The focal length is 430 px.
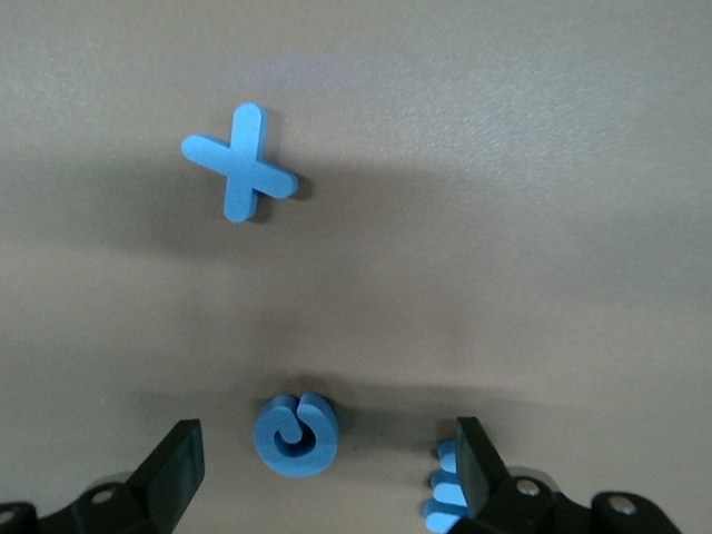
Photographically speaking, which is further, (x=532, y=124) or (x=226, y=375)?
(x=226, y=375)

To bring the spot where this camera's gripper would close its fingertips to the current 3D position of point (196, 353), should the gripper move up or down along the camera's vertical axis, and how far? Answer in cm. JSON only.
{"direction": "up", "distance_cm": 2.8}

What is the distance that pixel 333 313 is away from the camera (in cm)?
15.4

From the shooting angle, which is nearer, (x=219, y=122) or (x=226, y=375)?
(x=219, y=122)

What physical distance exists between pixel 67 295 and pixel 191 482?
0.269ft

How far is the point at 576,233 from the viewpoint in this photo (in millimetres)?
143

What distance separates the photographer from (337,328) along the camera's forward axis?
0.155 m

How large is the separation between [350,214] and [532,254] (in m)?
0.063

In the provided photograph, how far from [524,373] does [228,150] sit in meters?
0.128

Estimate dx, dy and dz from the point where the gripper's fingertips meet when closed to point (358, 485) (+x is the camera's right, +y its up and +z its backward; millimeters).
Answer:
(11, -26, -6)

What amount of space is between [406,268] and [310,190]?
0.042 m

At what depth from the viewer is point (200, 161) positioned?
0.139 m

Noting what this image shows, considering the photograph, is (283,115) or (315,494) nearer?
(283,115)

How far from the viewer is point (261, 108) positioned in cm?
13.7

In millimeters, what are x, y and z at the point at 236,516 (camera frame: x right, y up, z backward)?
(-50, -102, -176)

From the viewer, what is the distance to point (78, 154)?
5.72 inches

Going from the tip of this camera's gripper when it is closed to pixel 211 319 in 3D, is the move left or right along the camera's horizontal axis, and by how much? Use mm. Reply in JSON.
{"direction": "left", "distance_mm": 43}

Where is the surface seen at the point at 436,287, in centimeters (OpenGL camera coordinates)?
(2.7, -0.7, -15.0)

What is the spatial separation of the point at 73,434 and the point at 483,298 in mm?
168

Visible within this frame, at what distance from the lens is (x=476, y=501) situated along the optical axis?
0.121 m

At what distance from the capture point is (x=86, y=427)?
0.170 meters

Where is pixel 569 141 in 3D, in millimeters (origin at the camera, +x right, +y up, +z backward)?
(67, 40, -136)

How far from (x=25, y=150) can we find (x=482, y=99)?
154 millimetres

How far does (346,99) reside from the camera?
0.137 metres

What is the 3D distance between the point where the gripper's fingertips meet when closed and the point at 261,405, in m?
0.027
